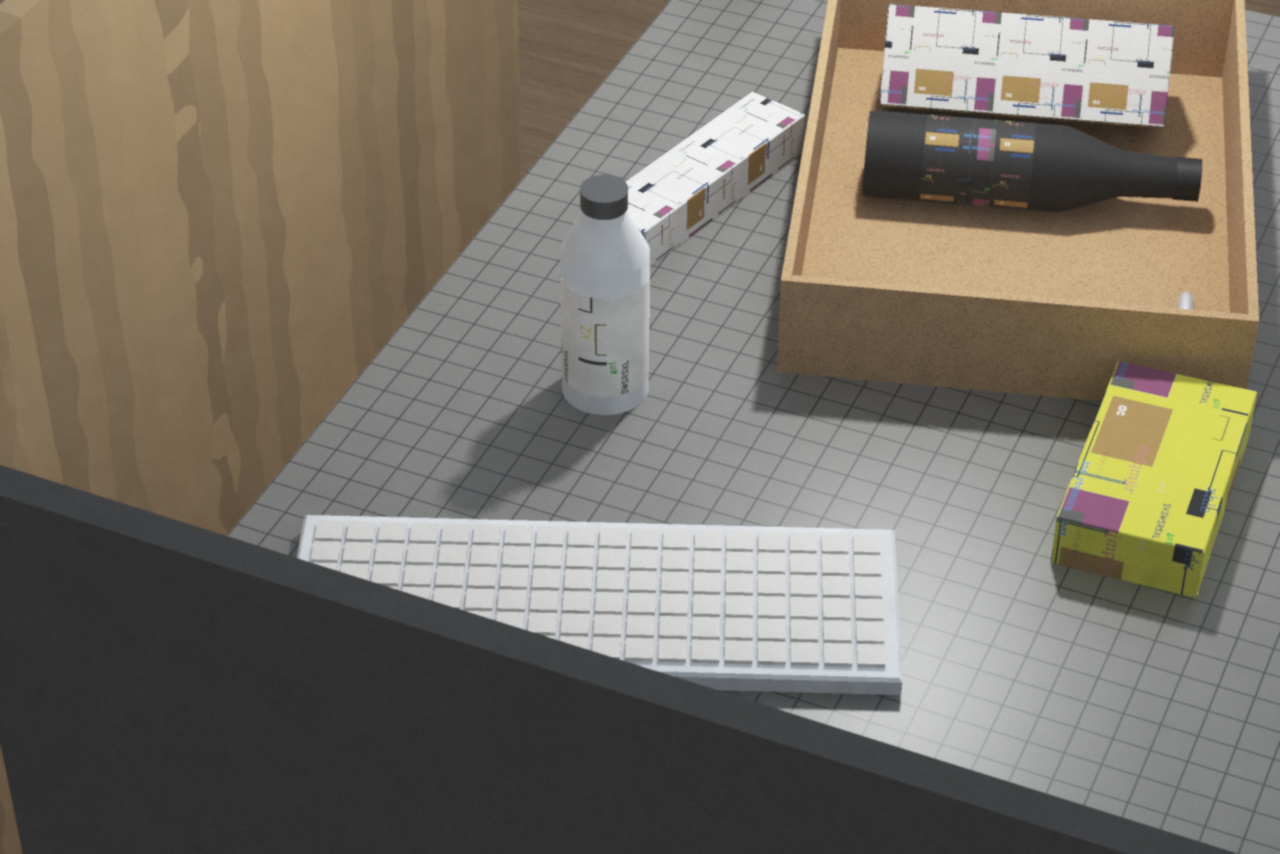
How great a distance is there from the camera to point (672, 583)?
65.89 inches

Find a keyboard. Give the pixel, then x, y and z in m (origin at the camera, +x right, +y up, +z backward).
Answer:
(654,592), at (0.009, -0.097, -1.671)

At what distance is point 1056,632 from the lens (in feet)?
5.470

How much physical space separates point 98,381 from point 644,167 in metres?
0.415

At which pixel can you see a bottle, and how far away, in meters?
[604,303], 1.762 meters

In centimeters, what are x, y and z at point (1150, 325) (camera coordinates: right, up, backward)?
(32.2, 6.4, -178.9)

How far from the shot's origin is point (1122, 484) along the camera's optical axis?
5.617ft

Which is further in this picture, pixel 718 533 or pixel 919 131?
pixel 919 131

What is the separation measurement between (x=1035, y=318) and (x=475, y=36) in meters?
0.800

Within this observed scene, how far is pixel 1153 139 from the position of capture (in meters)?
2.058

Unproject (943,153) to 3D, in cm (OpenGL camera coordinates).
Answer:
(20.9, 18.8, -195.5)

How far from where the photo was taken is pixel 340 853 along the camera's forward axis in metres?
1.492

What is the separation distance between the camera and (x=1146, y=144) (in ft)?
6.735

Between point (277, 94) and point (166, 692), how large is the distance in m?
0.764

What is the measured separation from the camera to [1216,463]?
172.7 cm

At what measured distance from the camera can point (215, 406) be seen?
217.0 centimetres

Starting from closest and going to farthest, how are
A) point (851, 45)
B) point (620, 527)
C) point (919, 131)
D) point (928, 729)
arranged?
point (928, 729), point (620, 527), point (919, 131), point (851, 45)

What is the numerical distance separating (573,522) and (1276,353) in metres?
0.496

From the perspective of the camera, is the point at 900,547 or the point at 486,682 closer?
the point at 486,682
